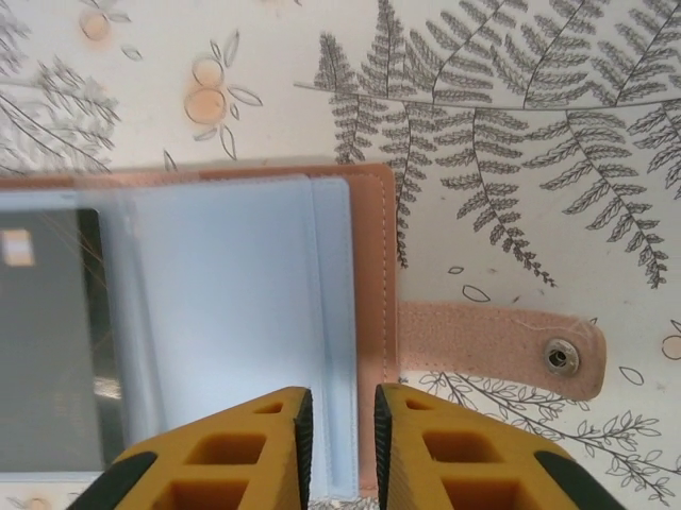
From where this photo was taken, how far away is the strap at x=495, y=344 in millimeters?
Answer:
122 mm from the camera.
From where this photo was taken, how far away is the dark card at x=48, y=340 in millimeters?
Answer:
135 mm from the camera.
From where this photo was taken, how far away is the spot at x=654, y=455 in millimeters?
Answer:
125 mm from the camera.
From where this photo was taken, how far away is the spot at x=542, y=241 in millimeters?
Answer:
121 mm from the camera.
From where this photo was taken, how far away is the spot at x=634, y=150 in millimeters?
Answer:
115 mm from the camera.
